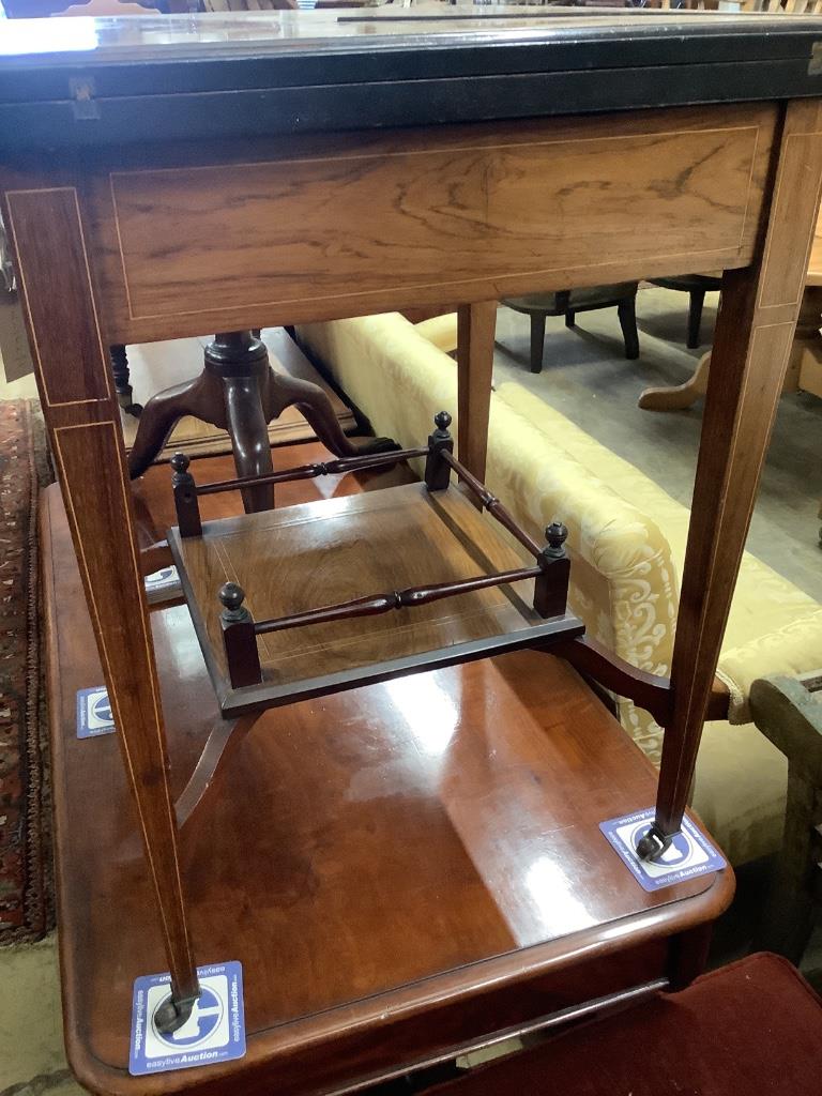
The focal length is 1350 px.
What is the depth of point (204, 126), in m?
0.770
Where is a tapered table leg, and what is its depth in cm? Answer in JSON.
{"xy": [474, 381], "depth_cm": 136.6}
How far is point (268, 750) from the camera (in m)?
1.287
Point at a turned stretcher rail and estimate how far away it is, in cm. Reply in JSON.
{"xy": [393, 599], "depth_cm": 105.6}
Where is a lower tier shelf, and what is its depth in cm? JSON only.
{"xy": [360, 568], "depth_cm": 119.6}
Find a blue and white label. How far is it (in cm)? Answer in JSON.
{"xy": [674, 857], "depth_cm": 115.9}
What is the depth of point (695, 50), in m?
0.830
